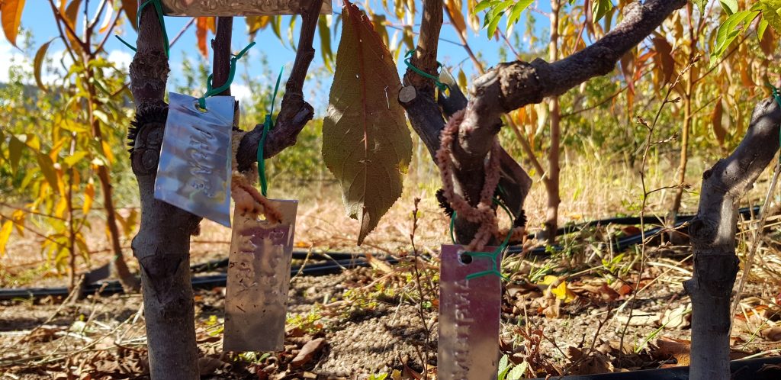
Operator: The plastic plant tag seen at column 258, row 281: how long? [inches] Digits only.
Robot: 3.6
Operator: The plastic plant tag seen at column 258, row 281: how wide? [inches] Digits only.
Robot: 1.5
